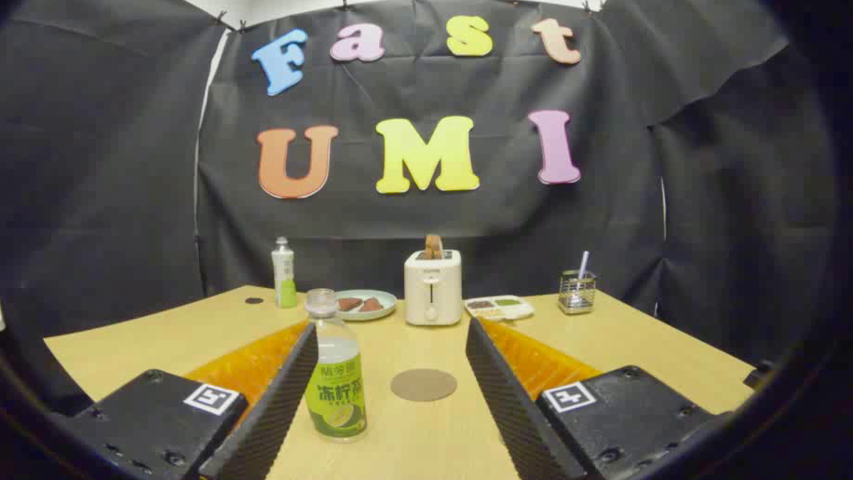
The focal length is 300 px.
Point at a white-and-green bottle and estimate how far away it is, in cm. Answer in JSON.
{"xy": [283, 273], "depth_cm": 72.6}
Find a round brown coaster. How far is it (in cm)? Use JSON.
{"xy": [424, 385], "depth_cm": 33.9}
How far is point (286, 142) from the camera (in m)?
1.00
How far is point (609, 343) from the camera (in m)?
0.38
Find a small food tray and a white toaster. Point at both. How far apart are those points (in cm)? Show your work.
Small food tray: pixel (500, 308), depth ~ 63.4 cm
White toaster: pixel (433, 287), depth ~ 60.2 cm
Difference in the image plane ~ 18.4 cm
Depth difference = 63.4 - 60.2 = 3.2 cm
Distance = sqrt(difference in the image plane**2 + depth difference**2) = sqrt(18.4**2 + 3.2**2) = 18.7 cm
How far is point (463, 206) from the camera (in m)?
0.92
